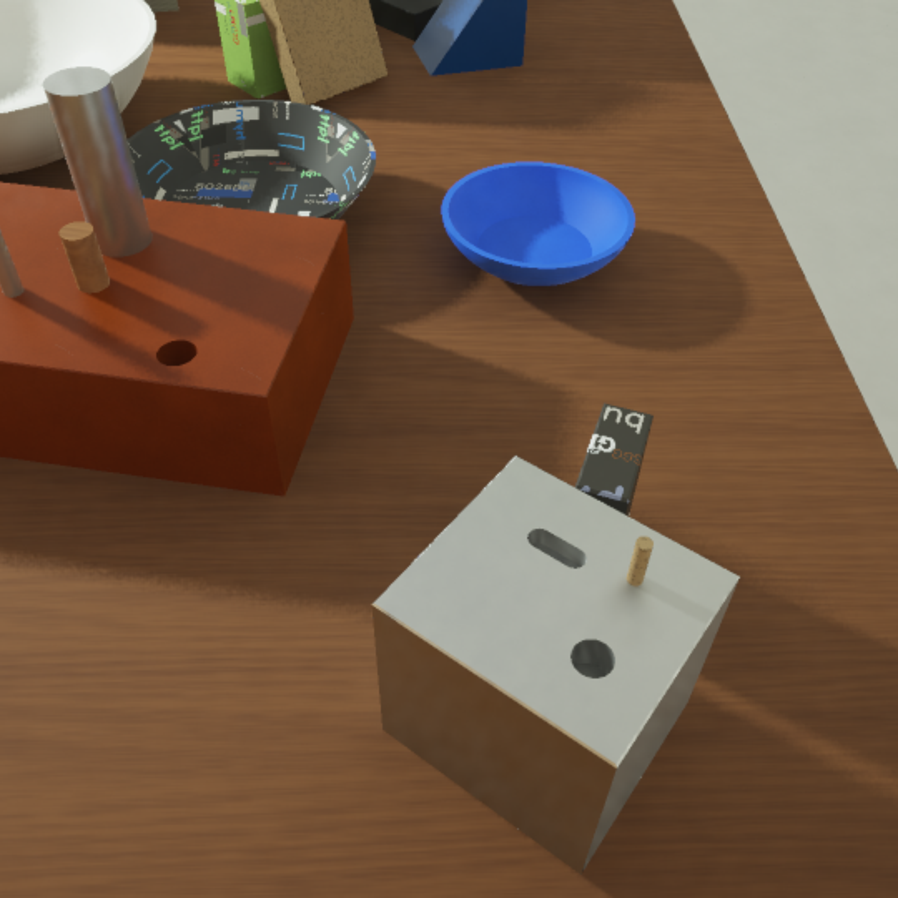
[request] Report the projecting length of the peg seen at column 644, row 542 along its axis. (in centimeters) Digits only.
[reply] 1.5
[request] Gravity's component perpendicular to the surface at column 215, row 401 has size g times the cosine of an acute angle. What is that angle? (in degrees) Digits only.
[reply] 90
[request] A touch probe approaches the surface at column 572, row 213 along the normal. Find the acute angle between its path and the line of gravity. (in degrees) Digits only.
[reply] 43
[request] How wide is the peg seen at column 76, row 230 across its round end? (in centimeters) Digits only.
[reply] 1.1
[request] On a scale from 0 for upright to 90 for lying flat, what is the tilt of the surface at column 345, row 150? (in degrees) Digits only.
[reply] 36
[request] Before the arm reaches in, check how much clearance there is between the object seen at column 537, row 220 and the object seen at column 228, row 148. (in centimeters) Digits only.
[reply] 3.5
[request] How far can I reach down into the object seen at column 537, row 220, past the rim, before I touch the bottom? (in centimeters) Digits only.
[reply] 1.9
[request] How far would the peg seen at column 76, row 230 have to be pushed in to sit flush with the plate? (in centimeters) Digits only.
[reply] 2.2
